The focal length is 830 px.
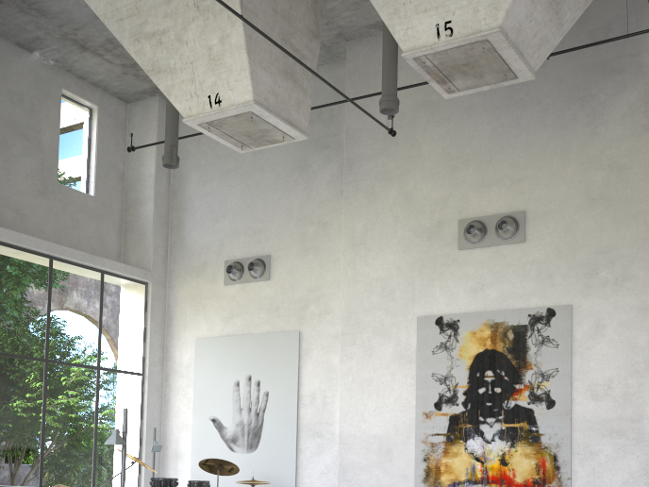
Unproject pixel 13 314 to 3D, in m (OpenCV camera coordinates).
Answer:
(-12.61, 2.86, 33.73)

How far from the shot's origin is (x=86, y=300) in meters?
43.1

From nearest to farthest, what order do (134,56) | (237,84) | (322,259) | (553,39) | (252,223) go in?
(553,39) < (237,84) < (134,56) < (322,259) < (252,223)

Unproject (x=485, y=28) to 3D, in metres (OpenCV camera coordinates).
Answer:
(1.63, -2.13, 8.95)

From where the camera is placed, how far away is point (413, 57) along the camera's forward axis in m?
9.41

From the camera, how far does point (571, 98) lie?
12.3 m

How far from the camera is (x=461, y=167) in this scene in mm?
12982

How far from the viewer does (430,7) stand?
924cm

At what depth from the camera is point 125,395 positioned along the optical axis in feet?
117

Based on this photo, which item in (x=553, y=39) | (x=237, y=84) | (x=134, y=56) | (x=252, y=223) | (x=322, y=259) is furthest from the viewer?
(x=252, y=223)

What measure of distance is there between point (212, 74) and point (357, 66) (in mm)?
4385

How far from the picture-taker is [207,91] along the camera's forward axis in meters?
10.7

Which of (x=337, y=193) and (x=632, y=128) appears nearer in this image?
(x=632, y=128)

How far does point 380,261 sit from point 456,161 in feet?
6.20

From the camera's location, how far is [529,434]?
11366mm

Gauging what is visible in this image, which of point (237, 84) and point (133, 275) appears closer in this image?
point (237, 84)

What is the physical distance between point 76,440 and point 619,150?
91.7 feet

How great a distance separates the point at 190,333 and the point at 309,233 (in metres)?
3.09

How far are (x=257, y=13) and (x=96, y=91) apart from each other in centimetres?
688

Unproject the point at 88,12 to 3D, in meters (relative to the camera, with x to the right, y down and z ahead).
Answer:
(-3.72, -3.56, 14.01)

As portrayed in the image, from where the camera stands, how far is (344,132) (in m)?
14.3

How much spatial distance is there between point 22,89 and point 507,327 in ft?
30.3

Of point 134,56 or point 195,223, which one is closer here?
point 134,56
